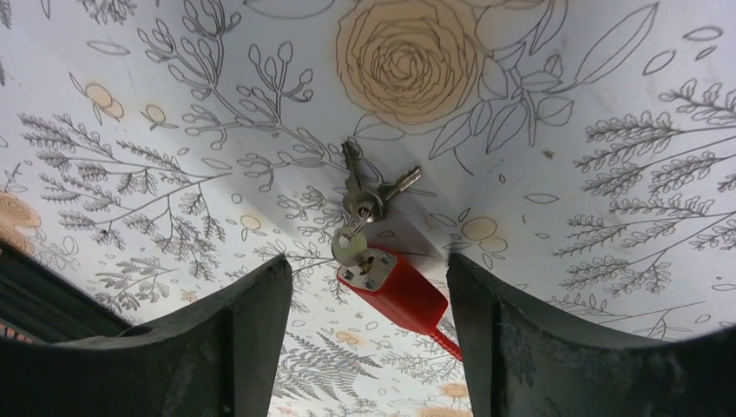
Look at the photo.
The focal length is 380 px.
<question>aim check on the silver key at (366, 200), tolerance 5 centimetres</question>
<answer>Yes</answer>
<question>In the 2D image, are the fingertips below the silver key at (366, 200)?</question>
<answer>Yes</answer>
